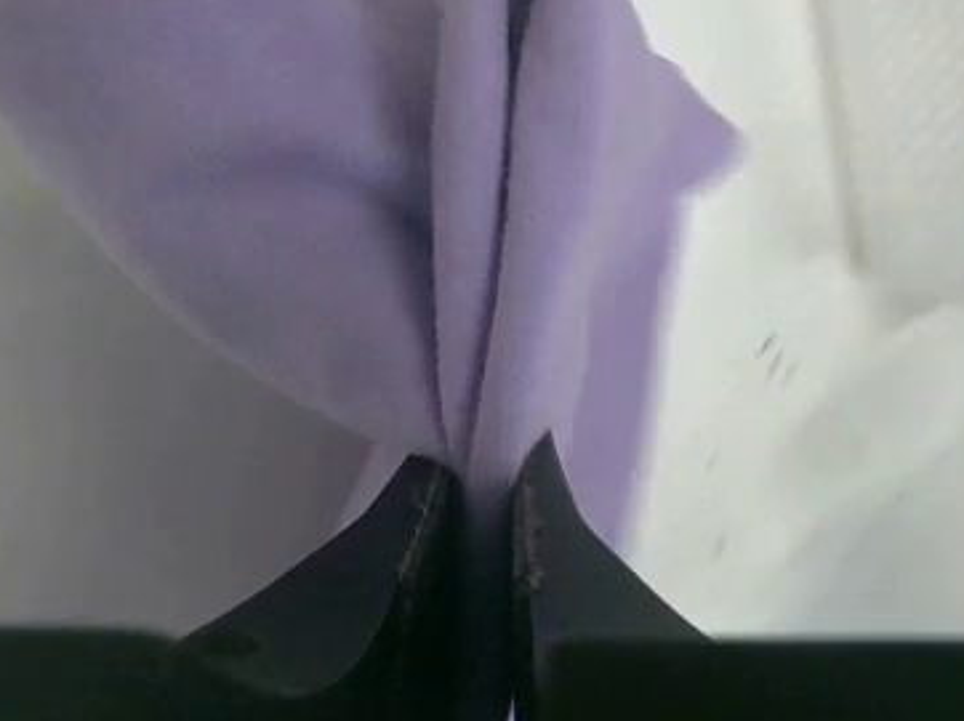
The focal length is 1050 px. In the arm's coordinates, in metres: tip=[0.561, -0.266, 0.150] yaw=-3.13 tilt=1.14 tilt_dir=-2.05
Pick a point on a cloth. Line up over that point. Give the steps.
Cloth: pixel (398, 182)
Going straight down, the gripper lands at: (101, 413)
Offset right in the image: about -0.001 m
Offset up in the image: about 0.040 m
Image right, in the arm's axes = (cos(yaw), sin(yaw)) = (cos(-3.13), sin(-3.13)) = (-1.000, -0.012)
Image up, in the arm's axes = (-sin(yaw), cos(yaw)) = (0.012, -1.000)
Move = offset right * image right + offset up * image up = -0.001 * (-1.000, -0.012) + 0.040 * (0.012, -1.000) = (0.001, -0.040) m
New position = tip + move = (0.561, -0.266) + (0.001, -0.040) = (0.562, -0.306) m
Distance to move = sqrt(0.001^2 + (-0.040)^2) = 0.040 m
Already lined up (within 0.02 m)? 0.040 >= 0.02, so no
